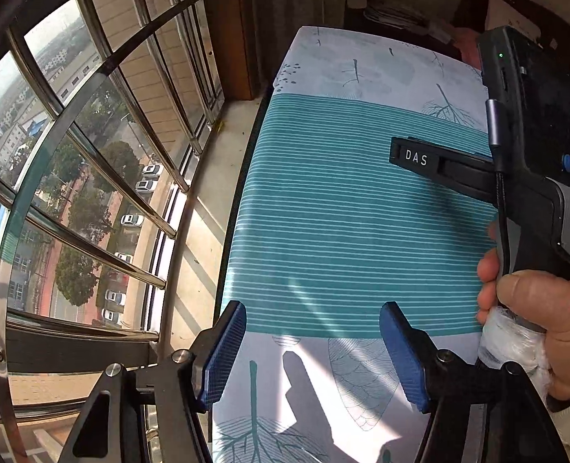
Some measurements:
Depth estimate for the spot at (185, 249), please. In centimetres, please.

64.4 centimetres

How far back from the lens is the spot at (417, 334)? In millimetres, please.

78 millimetres

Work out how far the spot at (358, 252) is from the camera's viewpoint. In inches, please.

8.3 inches

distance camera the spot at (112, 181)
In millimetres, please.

358 millimetres

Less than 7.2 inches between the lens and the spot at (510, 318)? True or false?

true

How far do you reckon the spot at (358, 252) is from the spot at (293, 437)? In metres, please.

0.168 metres

